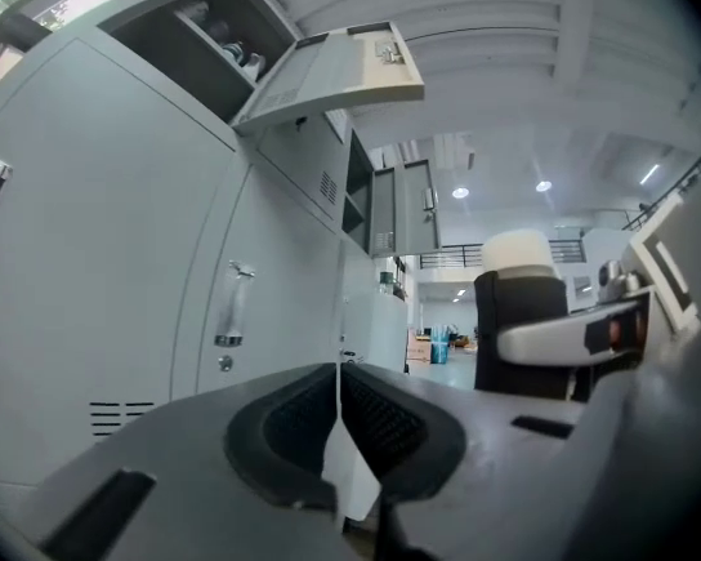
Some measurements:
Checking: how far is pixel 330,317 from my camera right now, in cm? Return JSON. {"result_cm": 43.6}
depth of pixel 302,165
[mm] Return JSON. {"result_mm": 339}
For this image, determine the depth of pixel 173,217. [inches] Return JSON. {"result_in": 5.8}
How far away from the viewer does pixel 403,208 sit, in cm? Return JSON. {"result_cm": 69.5}
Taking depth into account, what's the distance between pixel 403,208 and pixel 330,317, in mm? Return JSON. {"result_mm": 505}
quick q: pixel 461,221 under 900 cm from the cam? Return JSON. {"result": true}
